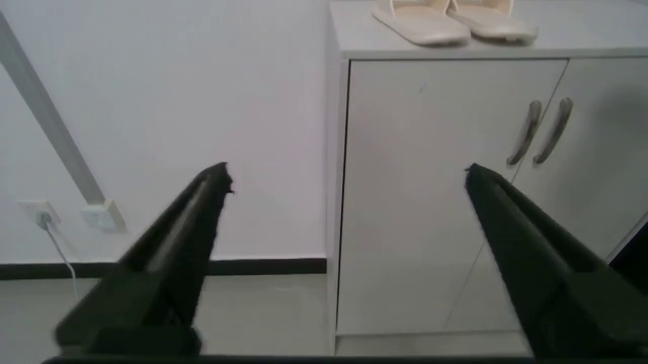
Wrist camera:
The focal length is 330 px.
Prompt: I want to know how far the surface at (69, 300) is from the surface at (91, 179). Roughly is fine.
Response: ~366 mm

Prompt: Calculate the distance from the surface at (312, 128) to the surface at (294, 20). Roughly is fine.
Response: ~191 mm

Prompt: The surface at (431, 297) or the surface at (69, 300): which one is nearer the camera?
Response: the surface at (431, 297)

Prompt: Does the surface at (294, 20) or the surface at (312, 128) sit farther from the camera?
Response: the surface at (312, 128)

Prompt: Is the surface at (411, 63) less than 180 mm out from the lens?
Response: no

Prompt: Using depth, how far is the surface at (269, 153) from the surface at (411, 63)? Roughly is fine.
Response: ~395 mm

Prompt: Estimate the distance from the camera to the surface at (269, 153). Roughly is fine.
Response: ~663 mm

